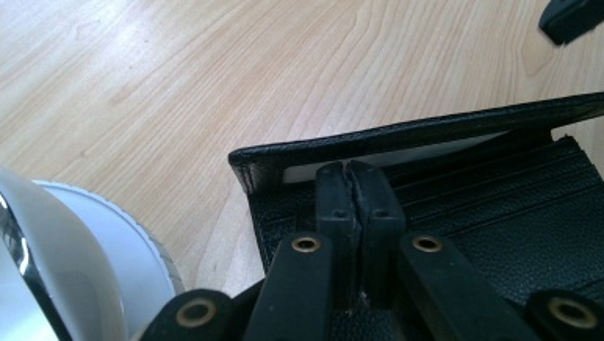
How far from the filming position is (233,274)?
162mm

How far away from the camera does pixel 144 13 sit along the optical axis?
0.239 metres

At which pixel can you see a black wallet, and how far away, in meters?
[481, 218], 0.175 meters

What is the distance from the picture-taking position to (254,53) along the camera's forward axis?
0.742 feet

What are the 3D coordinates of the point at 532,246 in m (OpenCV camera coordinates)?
(0.118, 0.039, 0.169)

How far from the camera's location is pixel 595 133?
210 millimetres

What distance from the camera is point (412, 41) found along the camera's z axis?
239mm

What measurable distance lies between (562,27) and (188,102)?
0.189 metres

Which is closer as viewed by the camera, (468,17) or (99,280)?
(99,280)

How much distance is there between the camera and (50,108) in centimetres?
20.0

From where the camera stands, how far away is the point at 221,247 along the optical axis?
0.550ft

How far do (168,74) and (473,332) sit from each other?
21.6 cm

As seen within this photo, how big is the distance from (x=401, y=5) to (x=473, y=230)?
17.9cm

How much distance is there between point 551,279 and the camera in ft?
0.531

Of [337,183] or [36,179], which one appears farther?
[36,179]

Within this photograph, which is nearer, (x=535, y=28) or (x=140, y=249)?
(x=140, y=249)

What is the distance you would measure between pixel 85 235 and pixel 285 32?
0.606 feet

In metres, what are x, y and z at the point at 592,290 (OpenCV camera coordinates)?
(0.142, 0.058, 0.160)
